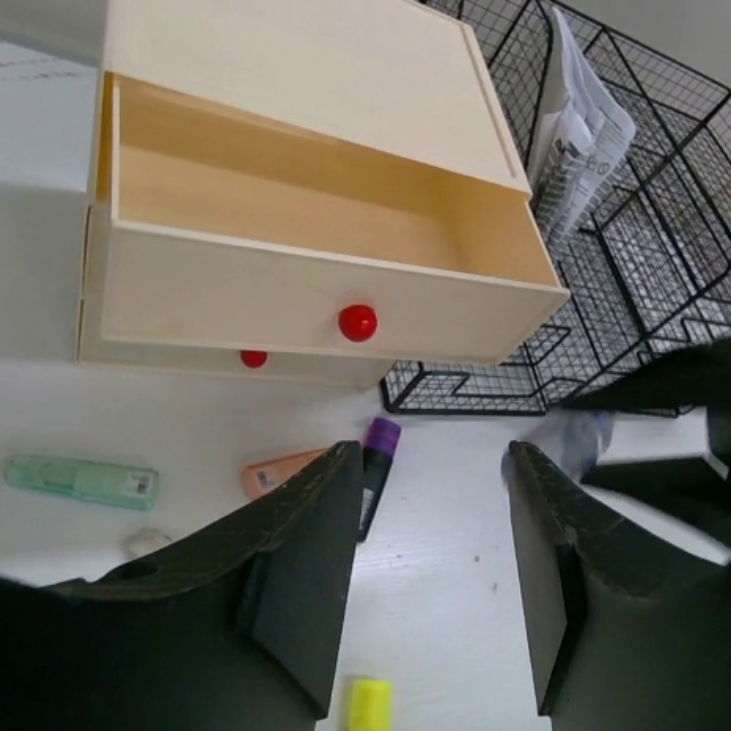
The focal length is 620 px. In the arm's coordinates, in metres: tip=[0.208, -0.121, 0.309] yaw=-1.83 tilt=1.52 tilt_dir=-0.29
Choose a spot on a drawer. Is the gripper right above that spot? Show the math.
Drawer: at (250, 227)
Spot straight below the gripper: (198, 677)
Gap right in the picture ≈ -0.048 m (measured parallel to the ground, though from here the point appears right of the landing spot)
Gap up in the picture ≈ 0.199 m
Picture right, in the arm's axes = (cos(yaw), sin(yaw)) = (cos(-1.83), sin(-1.83)) = (-0.256, -0.967)
Picture up, in the arm's axes = (-sin(yaw), cos(yaw)) = (0.967, -0.256)
Move = gap right * picture right + gap up * picture up = -0.048 * (-0.256, -0.967) + 0.199 * (0.967, -0.256) = (0.205, -0.005) m
Goal = tip + move = (0.208, -0.121) + (0.205, -0.005) = (0.413, -0.126) m
Length of the move = sqrt(0.205^2 + (-0.005)^2) = 0.205 m
Lined up (within 0.02 m)? 0.205 >= 0.02, so no
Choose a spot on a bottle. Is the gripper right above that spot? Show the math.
Bottle: at (102, 483)
Spot straight below the gripper: (198, 677)
Gap right in the picture ≈ -0.084 m
Gap up in the picture ≈ 0.103 m
Picture right, in the arm's axes = (cos(yaw), sin(yaw)) = (cos(-1.83), sin(-1.83)) = (-0.256, -0.967)
Picture up, in the arm's axes = (-sin(yaw), cos(yaw)) = (0.967, -0.256)
Move = gap right * picture right + gap up * picture up = -0.084 * (-0.256, -0.967) + 0.103 * (0.967, -0.256) = (0.121, 0.055) m
Goal = tip + move = (0.208, -0.121) + (0.121, 0.055) = (0.329, -0.066) m
Length of the move = sqrt(0.121^2 + 0.055^2) = 0.133 m
Lined up (within 0.02 m)? 0.133 >= 0.02, so no
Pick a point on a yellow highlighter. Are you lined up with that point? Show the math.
Yellow highlighter: at (368, 727)
Spot straight below the gripper: (198, 677)
Gap right in the picture ≈ 0.106 m
Gap up in the picture ≈ -0.022 m
Picture right, in the arm's axes = (cos(yaw), sin(yaw)) = (cos(-1.83), sin(-1.83)) = (-0.256, -0.967)
Picture up, in the arm's axes = (-sin(yaw), cos(yaw)) = (0.967, -0.256)
Move = gap right * picture right + gap up * picture up = 0.106 * (-0.256, -0.967) + (-0.022) * (0.967, -0.256) = (-0.048, -0.097) m
Goal = tip + move = (0.208, -0.121) + (-0.048, -0.097) = (0.160, -0.218) m
Length of the move = sqrt((-0.048)^2 + (-0.097)^2) = 0.108 m
Lined up (within 0.02 m)? 0.108 >= 0.02, so no
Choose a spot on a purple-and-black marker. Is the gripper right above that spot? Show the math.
Purple-and-black marker: at (382, 436)
Spot straight below the gripper: (198, 677)
Gap right in the picture ≈ 0.100 m
Gap up in the picture ≈ 0.189 m
Picture right, in the arm's axes = (cos(yaw), sin(yaw)) = (cos(-1.83), sin(-1.83)) = (-0.256, -0.967)
Picture up, in the arm's axes = (-sin(yaw), cos(yaw)) = (0.967, -0.256)
Move = gap right * picture right + gap up * picture up = 0.100 * (-0.256, -0.967) + 0.189 * (0.967, -0.256) = (0.157, -0.145) m
Goal = tip + move = (0.208, -0.121) + (0.157, -0.145) = (0.365, -0.266) m
Length of the move = sqrt(0.157^2 + (-0.145)^2) = 0.214 m
Lined up (within 0.02 m)? 0.214 >= 0.02, so no
